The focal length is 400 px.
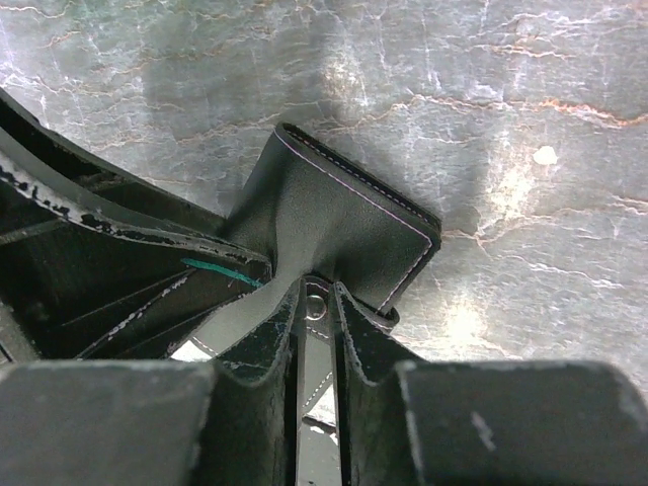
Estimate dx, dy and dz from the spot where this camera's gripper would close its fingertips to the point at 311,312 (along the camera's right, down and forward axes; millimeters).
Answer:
(-2, 10, 12)

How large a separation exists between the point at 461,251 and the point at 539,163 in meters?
0.041

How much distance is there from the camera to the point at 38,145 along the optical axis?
117 mm

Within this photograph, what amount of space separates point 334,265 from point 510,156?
0.075 meters

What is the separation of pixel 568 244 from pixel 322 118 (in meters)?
0.102

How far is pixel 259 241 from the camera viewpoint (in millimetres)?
164

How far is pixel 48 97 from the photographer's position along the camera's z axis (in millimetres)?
193

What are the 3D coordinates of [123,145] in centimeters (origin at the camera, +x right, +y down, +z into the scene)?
(-9.5, -4.7, 18.8)

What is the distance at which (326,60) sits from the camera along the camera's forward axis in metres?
0.148

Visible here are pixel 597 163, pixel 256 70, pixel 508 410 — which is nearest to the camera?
pixel 508 410

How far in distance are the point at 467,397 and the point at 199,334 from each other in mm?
174

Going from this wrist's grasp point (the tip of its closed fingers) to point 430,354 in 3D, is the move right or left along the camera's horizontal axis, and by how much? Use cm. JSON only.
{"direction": "right", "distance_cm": 4.9}

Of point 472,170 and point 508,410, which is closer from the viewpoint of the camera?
point 508,410

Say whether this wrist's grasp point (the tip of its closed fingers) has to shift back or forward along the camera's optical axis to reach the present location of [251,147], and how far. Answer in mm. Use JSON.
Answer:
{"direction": "forward", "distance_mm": 18}

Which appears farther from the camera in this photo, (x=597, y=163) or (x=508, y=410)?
(x=597, y=163)

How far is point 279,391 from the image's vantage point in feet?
0.222

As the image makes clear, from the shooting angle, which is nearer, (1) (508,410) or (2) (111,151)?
(1) (508,410)

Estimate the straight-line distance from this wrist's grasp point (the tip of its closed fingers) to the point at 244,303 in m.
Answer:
0.043

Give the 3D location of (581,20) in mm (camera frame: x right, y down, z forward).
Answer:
(80, -69, 121)

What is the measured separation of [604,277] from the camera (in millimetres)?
141

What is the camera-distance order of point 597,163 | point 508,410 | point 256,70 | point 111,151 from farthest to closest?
point 111,151, point 256,70, point 597,163, point 508,410

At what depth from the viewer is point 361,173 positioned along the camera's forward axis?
15.4 cm

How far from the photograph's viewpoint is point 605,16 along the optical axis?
4.69 inches

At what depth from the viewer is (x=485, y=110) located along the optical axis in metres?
0.137

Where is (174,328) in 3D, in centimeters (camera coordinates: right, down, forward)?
(-5.1, 2.9, 13.6)

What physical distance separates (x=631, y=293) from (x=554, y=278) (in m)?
0.025

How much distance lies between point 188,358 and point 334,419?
8.5 cm
